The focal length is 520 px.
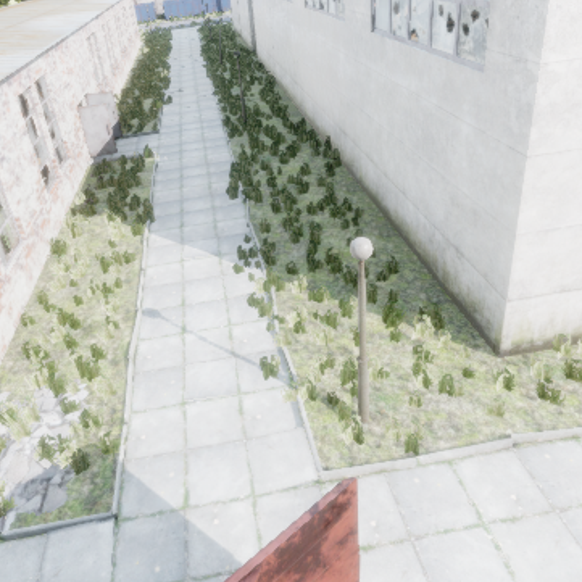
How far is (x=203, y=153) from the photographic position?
20299 mm

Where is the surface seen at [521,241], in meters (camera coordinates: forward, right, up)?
(8.72, 3.70, 0.88)

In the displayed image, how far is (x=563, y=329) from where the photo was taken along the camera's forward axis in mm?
10042

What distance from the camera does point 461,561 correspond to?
7329 mm

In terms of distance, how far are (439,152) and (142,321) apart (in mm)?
7393

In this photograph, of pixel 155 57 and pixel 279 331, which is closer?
pixel 279 331

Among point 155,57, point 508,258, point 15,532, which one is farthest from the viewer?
point 155,57

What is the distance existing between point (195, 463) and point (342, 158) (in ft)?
41.0

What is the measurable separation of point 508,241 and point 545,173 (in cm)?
128

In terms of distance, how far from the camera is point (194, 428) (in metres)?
9.19

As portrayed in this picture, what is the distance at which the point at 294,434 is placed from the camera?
8888 millimetres

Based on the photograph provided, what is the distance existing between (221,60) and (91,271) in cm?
2631

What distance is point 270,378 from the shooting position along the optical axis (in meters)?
10.0

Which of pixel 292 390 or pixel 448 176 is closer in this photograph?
pixel 292 390

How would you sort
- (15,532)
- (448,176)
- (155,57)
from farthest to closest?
(155,57)
(448,176)
(15,532)

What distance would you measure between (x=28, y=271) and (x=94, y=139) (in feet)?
32.1

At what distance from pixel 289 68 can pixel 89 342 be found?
18.8 meters

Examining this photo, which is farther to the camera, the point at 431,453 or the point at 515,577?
the point at 431,453

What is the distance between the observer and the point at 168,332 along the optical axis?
11.3 m

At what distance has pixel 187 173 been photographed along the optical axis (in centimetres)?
1872

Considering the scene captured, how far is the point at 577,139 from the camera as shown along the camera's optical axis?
784 centimetres

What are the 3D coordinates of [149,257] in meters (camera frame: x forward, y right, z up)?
(13.93, -3.94, 0.98)

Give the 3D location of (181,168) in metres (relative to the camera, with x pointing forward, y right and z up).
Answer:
(19.18, -4.27, 4.78)
